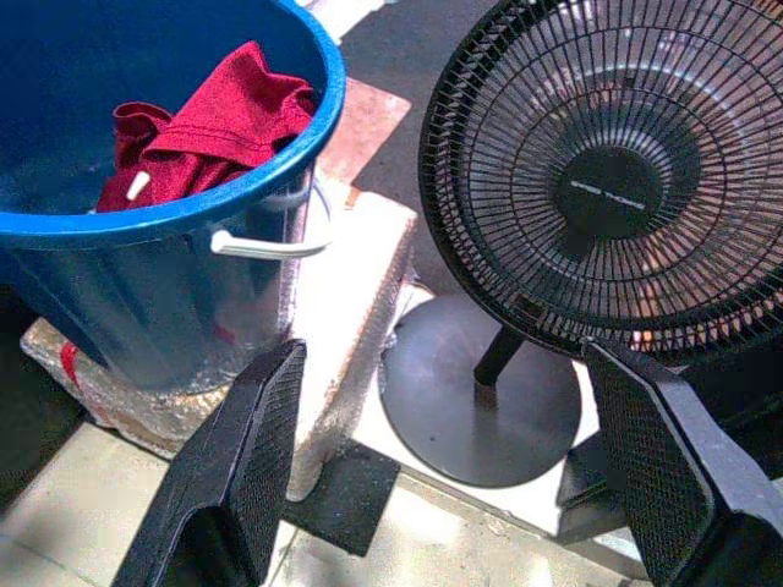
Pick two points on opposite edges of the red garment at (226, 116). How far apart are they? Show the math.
Actual span ~ 17.6 cm
Opposite edges: (115, 172), (303, 79)
Apparent span = sqrt((303 - 115)**2 + (172 - 79)**2) = 210 px
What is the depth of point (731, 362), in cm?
46.9
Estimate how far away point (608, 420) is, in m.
0.102
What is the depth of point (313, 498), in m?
0.710
